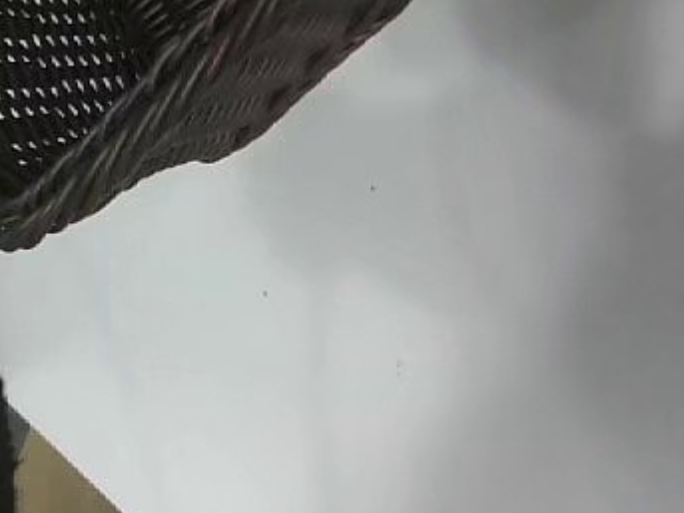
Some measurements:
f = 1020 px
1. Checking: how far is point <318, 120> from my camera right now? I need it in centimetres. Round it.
The camera is 35cm from point <318, 120>.
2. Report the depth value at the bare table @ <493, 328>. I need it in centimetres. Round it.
Estimated at 31cm.
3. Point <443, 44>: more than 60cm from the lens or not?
no
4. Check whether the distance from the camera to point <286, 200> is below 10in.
no
